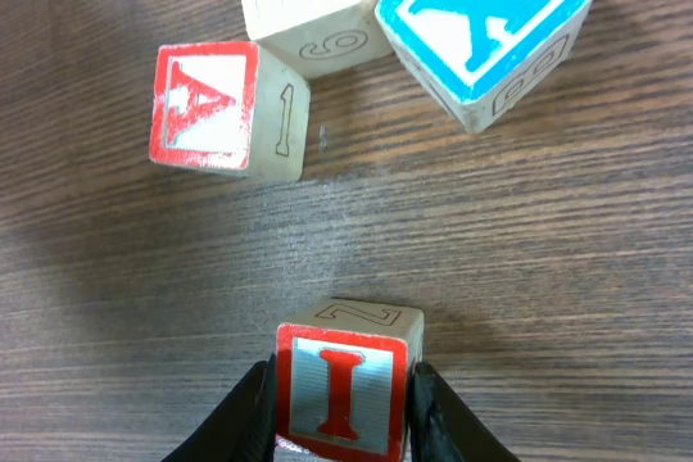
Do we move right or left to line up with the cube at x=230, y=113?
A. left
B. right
A
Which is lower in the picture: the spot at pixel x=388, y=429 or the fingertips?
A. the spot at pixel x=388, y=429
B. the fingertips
A
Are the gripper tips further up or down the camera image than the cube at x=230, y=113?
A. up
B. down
B
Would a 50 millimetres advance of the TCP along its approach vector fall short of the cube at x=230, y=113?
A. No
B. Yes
A
